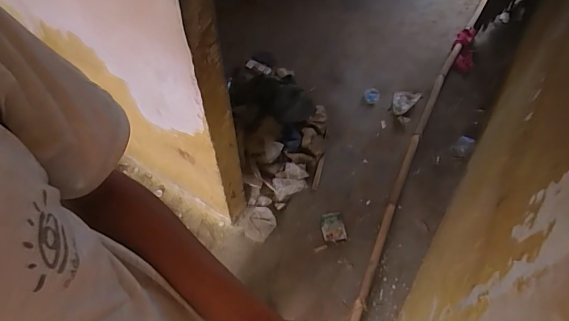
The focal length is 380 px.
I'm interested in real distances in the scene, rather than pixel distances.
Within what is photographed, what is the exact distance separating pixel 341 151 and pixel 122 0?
46.53 inches

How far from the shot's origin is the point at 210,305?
40.6 centimetres

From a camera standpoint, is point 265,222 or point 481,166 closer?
point 481,166

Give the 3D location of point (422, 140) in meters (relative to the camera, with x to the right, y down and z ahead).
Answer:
(0.629, -0.089, 1.719)

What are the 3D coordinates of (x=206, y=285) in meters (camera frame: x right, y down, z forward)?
(-0.084, 0.136, 0.409)

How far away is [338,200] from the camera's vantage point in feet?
5.294

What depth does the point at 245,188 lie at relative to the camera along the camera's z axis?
4.939 ft

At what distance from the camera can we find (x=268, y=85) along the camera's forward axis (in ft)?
5.089

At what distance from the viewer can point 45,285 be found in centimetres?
22.5

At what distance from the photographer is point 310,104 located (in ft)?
5.516

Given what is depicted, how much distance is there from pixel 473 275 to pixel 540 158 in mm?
292

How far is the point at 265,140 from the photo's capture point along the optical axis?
156.4 cm

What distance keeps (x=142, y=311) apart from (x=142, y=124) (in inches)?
37.39

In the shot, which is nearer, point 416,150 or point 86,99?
point 86,99

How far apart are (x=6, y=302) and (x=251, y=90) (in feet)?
4.739

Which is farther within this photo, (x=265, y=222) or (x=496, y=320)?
(x=265, y=222)

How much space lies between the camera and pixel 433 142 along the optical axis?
5.626ft

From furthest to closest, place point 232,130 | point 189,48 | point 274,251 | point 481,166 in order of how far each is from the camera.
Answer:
point 274,251 > point 481,166 > point 232,130 > point 189,48

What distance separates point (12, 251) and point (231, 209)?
1259mm

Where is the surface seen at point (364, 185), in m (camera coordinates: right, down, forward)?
(0.345, 0.109, 1.634)

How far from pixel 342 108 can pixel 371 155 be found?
273mm

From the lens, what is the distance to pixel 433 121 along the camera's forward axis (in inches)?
77.19

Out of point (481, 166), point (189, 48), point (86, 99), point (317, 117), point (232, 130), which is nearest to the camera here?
point (86, 99)
